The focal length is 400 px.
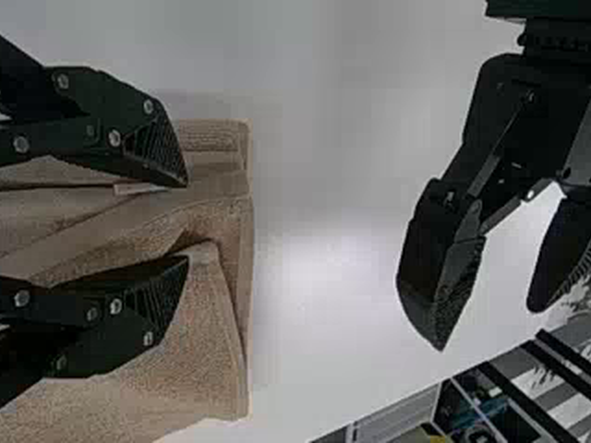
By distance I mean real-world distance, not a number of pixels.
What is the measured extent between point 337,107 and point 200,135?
99 millimetres

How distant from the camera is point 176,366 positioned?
0.277 metres

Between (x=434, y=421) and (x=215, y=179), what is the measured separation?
2369 millimetres

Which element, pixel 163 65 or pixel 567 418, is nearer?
pixel 163 65

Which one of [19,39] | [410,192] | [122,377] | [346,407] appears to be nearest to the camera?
[19,39]

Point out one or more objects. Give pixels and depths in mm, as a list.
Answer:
- towel (213, 368): 285 mm

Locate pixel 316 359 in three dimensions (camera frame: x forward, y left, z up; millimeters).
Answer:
(375, -20, -129)

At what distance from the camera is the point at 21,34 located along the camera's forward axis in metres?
0.198

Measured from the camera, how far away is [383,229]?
0.344 m

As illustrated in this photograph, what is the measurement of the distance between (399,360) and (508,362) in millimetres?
2420

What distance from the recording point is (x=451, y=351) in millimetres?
468

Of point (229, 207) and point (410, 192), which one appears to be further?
point (410, 192)

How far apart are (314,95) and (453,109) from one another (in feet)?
0.423

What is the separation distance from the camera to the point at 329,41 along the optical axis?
0.258 meters

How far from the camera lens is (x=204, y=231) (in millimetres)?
245

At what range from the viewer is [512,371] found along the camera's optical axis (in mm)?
2482

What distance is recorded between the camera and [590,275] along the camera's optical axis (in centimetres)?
239.3

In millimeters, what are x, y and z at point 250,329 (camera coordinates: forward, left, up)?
(329, 36, -88)
